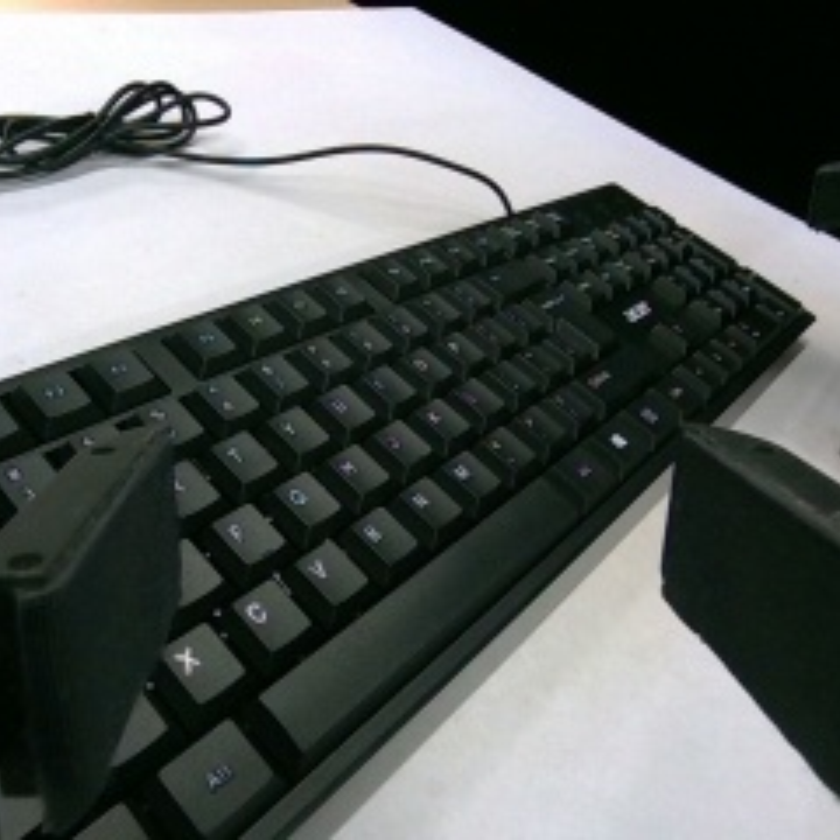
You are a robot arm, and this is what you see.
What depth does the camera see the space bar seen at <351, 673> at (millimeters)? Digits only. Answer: 163
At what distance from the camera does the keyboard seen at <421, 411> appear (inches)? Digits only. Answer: 8.9
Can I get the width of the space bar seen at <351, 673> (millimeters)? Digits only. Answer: 16
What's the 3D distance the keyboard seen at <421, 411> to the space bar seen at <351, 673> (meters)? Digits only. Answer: 0.088
